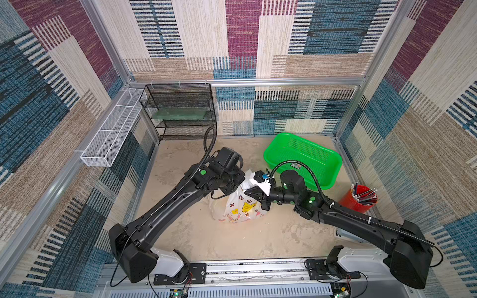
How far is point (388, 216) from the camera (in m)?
0.864
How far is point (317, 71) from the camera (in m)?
0.946
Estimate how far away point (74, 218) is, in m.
0.645
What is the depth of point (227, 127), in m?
1.215
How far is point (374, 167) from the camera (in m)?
0.949
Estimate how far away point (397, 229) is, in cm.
44.0
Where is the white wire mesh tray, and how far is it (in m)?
(102, 151), 0.714 m
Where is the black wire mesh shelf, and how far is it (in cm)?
(179, 111), 109.1 cm
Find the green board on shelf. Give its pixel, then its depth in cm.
(171, 113), 100.1 cm
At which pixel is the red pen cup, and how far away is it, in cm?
(361, 198), 83.8 cm
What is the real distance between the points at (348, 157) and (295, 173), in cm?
75.3
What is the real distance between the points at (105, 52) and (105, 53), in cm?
0.7
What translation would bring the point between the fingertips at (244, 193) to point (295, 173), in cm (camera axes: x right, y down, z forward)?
16.0, -8.7, -12.9
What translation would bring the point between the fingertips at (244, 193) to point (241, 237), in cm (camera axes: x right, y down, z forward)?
-1.3, 22.2, 11.4
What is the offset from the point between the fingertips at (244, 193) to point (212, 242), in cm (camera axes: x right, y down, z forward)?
-14.0, 24.0, 10.1
